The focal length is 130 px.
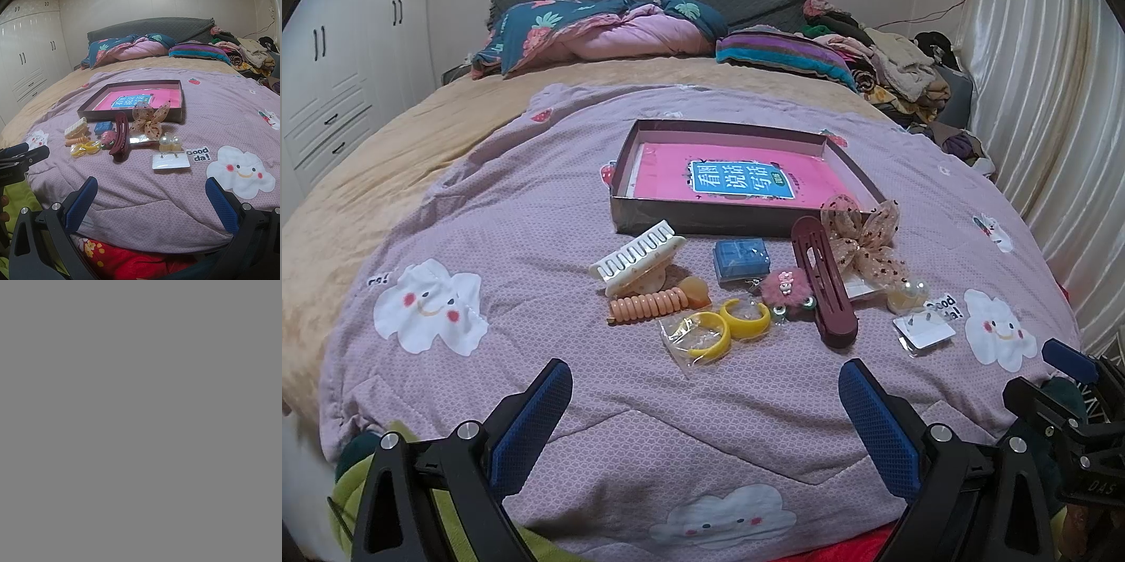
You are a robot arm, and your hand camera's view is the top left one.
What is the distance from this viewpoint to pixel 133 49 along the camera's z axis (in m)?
1.184

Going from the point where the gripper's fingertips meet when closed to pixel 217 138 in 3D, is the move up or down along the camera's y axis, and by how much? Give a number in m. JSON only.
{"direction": "up", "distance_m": 0.042}

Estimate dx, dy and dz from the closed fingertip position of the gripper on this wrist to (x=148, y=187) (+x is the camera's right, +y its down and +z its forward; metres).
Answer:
(0.000, 0.040, 0.077)

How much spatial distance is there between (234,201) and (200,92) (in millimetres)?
450

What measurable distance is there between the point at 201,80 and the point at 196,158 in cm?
45.7

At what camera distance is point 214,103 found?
1.165 feet

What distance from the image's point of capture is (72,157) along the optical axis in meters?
0.277

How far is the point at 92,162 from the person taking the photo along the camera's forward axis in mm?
256

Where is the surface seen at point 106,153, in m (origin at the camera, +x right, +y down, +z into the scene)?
(-0.072, 0.028, 0.272)

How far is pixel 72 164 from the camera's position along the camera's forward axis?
0.849 feet

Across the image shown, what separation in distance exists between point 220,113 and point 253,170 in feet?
0.630

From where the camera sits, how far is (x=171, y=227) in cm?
17.6

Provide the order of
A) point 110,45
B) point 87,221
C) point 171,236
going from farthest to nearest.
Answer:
point 110,45
point 87,221
point 171,236

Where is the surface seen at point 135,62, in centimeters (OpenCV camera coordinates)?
(-5.8, -73.8, 110.2)

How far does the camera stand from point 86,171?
0.241 m

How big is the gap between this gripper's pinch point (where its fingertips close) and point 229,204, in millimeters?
78

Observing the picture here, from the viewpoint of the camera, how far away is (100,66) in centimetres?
131.0

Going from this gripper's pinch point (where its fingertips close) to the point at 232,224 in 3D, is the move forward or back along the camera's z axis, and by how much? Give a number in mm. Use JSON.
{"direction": "back", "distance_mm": 75}

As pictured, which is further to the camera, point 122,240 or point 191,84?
point 191,84

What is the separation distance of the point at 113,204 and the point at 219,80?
2.181 feet

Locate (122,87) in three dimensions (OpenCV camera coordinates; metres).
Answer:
(-0.073, -0.218, 0.515)

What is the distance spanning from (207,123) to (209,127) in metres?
0.017

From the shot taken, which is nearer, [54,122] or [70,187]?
[70,187]

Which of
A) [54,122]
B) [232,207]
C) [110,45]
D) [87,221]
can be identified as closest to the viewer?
[232,207]

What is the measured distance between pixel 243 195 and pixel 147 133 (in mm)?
219

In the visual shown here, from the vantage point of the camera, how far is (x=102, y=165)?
0.813 feet

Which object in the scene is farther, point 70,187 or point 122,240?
point 70,187
